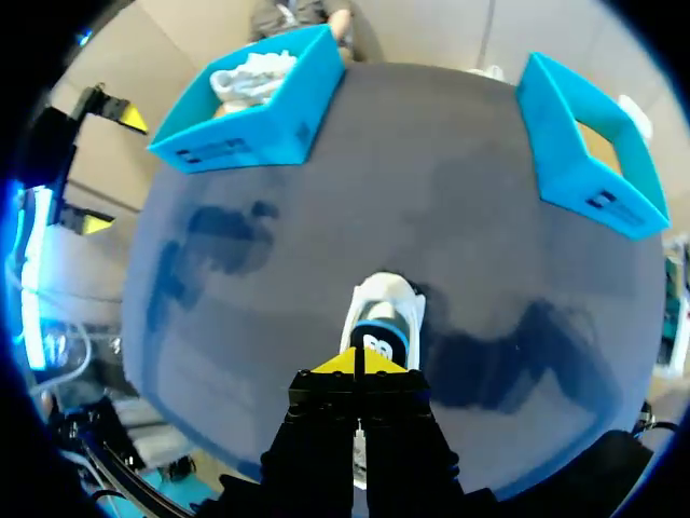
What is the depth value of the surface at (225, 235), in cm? 35.5
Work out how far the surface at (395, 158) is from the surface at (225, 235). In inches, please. 12.6
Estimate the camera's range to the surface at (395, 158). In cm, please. 32.9
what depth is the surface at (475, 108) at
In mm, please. 323
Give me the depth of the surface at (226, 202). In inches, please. 14.5
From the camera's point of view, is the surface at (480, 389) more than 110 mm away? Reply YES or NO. YES
